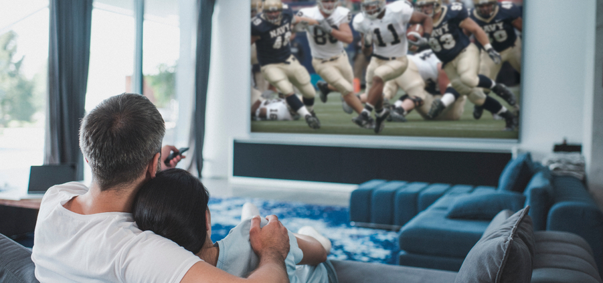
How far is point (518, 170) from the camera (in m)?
3.350
